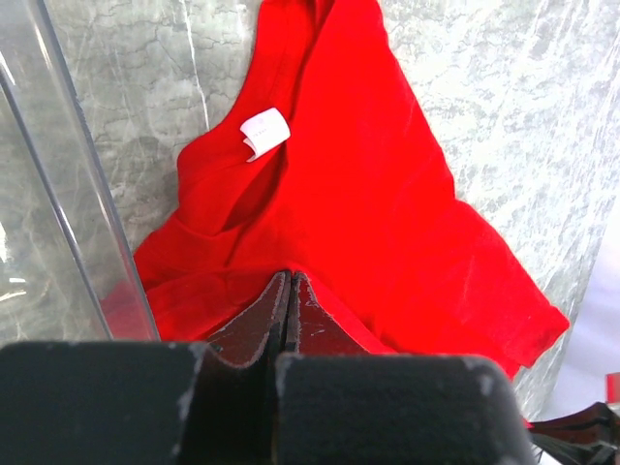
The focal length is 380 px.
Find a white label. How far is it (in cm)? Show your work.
Pixel: (265, 130)
Opposite edges: (246, 143), (284, 118)
Apparent size = √((284 - 246)² + (143 - 118)²) = 45 px
Actual size ≈ 2.6 cm
Depth = focal length · actual size / apparent size = 380 · 2.6 / 45 = 22.0 cm
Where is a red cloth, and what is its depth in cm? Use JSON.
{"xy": [350, 205], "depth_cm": 27.0}
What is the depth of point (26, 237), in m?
0.176
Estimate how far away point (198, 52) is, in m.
0.193
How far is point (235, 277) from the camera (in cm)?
22.0
